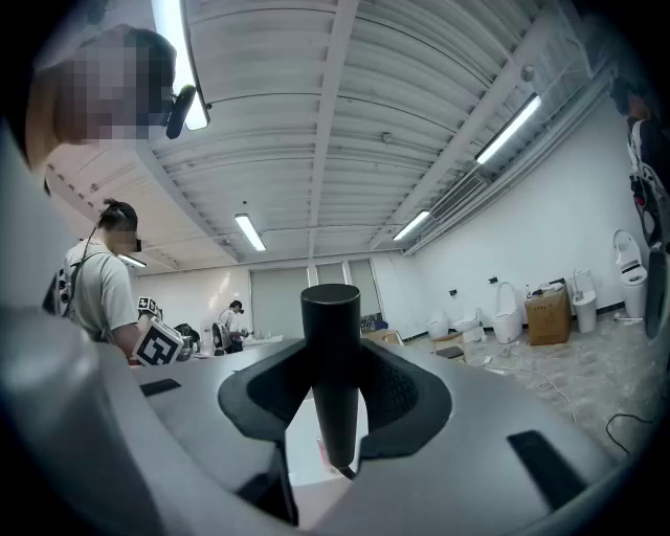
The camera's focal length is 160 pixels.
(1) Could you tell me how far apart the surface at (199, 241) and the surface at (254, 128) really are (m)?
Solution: 2.87
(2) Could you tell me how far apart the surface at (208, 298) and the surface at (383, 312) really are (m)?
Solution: 4.84
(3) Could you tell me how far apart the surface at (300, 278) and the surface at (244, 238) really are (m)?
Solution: 1.84
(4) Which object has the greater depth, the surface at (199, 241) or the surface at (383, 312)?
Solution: surface at (383, 312)
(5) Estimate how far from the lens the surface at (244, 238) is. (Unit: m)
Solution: 3.13
